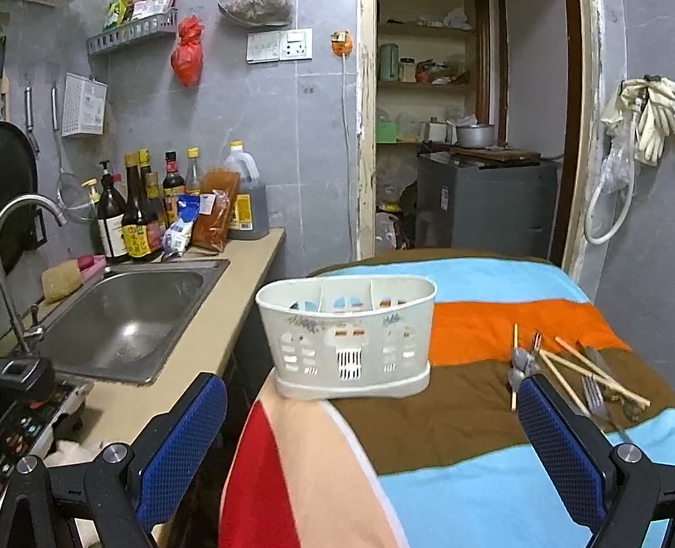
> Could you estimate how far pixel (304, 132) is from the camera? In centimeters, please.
89.4
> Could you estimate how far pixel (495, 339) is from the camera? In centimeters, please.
48.0
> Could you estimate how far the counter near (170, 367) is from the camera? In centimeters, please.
45.2
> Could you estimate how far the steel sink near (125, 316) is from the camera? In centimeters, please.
77.2
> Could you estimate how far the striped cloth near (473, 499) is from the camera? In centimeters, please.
25.6
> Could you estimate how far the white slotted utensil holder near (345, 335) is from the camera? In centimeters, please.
35.3
